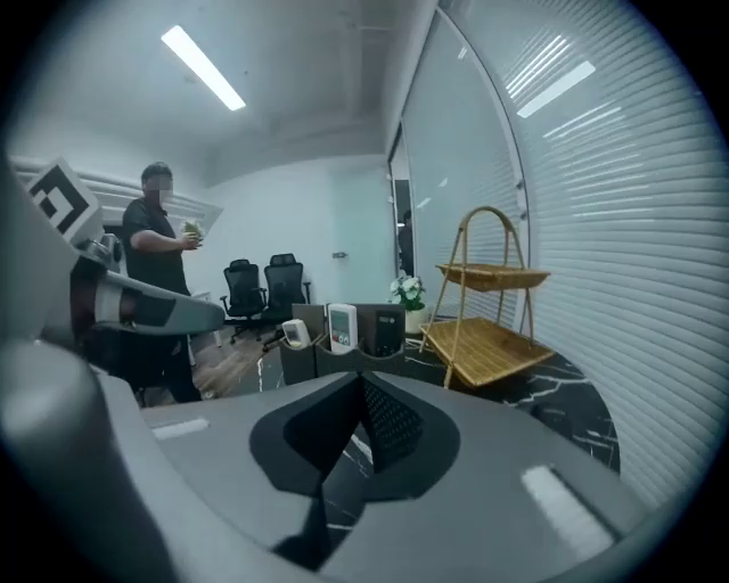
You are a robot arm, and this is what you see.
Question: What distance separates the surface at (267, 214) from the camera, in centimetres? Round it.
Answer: About 227 centimetres

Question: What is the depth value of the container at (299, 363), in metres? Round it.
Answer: About 0.31 metres

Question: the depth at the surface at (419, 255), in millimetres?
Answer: About 1397 millimetres

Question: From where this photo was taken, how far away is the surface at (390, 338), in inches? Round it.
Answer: About 12 inches

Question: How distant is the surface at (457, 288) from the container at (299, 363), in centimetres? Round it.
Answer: About 84 centimetres

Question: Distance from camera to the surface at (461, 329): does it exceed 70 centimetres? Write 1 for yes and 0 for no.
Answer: 0

